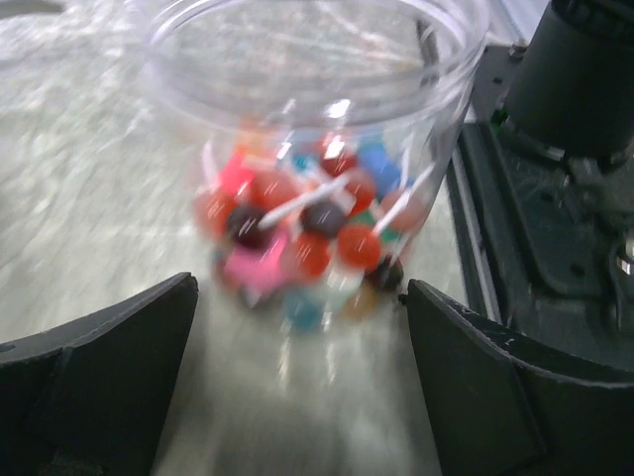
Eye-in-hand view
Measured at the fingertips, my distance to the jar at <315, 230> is 38 mm.
